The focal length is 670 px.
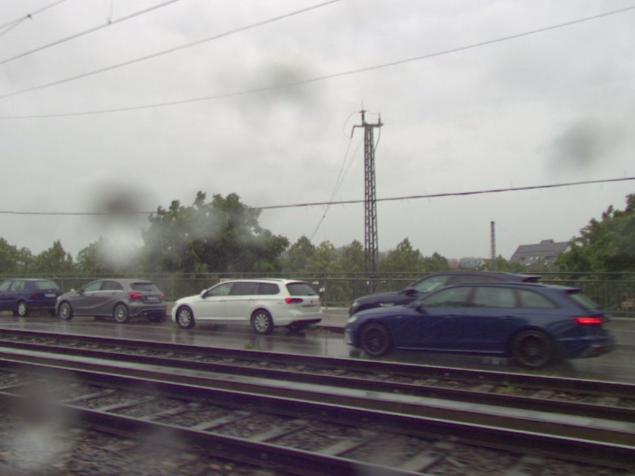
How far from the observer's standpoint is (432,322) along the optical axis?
1216cm

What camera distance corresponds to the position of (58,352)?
34.6 ft

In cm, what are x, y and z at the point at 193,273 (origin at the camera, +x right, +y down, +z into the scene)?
(-629, 172, 3305)

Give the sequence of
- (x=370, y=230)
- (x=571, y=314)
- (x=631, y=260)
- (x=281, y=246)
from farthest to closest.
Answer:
(x=370, y=230) > (x=281, y=246) > (x=631, y=260) > (x=571, y=314)

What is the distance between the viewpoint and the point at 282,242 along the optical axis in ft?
113

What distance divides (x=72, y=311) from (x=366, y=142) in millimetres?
24800

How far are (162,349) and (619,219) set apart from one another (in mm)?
15486

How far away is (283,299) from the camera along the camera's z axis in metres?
17.5

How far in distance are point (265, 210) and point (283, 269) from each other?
4.90 metres

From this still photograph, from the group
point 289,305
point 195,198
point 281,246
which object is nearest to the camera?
point 289,305

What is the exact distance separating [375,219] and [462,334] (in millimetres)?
30439

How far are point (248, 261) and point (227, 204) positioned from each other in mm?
3643

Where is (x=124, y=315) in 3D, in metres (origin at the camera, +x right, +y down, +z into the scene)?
(-6.22, 2.44, 20.85)

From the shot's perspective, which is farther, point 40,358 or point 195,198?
point 195,198

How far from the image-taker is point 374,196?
139ft

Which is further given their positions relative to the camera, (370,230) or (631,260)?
(370,230)

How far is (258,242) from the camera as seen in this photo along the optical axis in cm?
3441

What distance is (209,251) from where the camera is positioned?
111 feet

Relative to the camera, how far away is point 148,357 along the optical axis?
373 inches

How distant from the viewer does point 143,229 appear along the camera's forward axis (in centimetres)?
3440

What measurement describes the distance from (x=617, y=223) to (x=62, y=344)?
1643 centimetres

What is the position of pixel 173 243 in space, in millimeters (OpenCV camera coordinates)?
(-7381, 251, 33507)

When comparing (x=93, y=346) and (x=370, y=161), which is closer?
(x=93, y=346)
